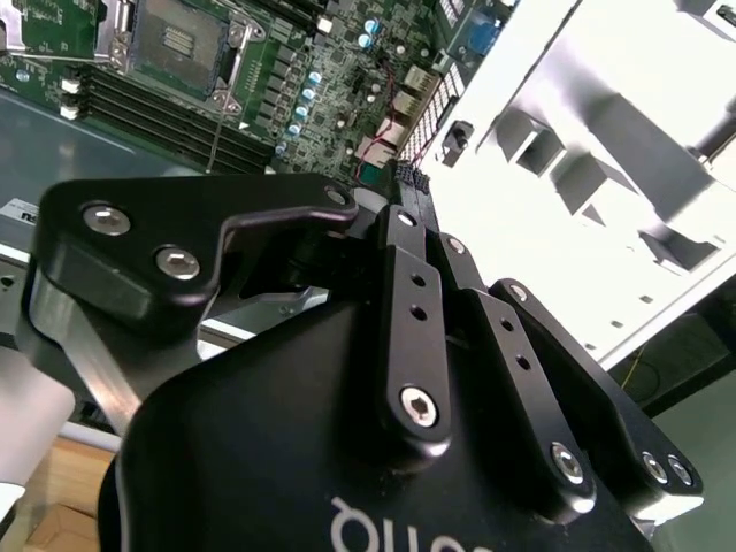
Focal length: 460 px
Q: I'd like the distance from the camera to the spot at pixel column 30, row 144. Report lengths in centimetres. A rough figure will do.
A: Maybe 31 cm.
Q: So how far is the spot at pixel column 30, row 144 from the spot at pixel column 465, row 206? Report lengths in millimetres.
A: ~327 mm
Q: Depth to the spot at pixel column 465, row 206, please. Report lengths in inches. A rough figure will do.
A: I'd say 16 in.
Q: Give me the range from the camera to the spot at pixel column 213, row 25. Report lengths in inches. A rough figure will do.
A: Depth: 12 in.
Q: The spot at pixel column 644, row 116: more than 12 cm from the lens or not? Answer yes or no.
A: yes
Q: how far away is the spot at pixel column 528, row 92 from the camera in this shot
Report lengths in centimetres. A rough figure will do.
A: About 33 cm.
